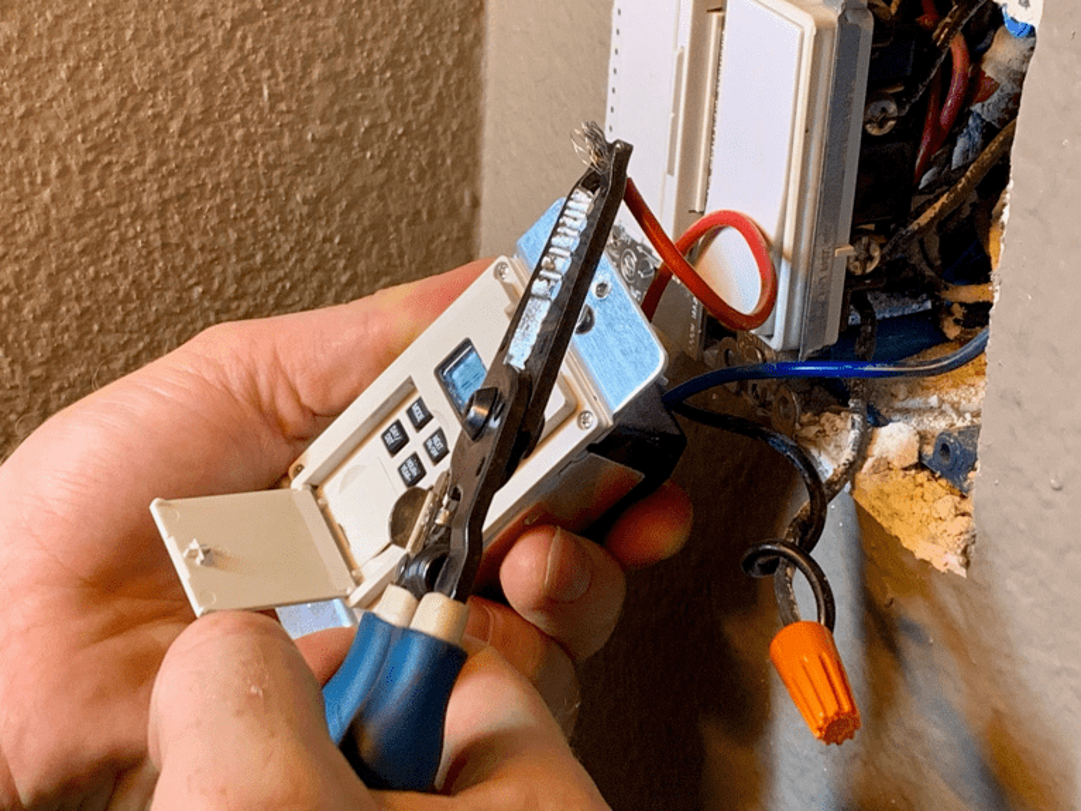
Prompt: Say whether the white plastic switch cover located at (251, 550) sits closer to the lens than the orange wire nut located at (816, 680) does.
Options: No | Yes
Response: No

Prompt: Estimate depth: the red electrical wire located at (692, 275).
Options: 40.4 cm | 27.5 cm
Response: 27.5 cm

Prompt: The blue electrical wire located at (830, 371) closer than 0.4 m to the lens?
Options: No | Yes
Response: Yes

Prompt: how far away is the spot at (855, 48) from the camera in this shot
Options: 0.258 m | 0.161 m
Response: 0.258 m

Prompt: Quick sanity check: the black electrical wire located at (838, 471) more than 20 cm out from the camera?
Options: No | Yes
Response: Yes

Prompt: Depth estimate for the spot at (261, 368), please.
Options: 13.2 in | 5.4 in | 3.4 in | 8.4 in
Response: 13.2 in

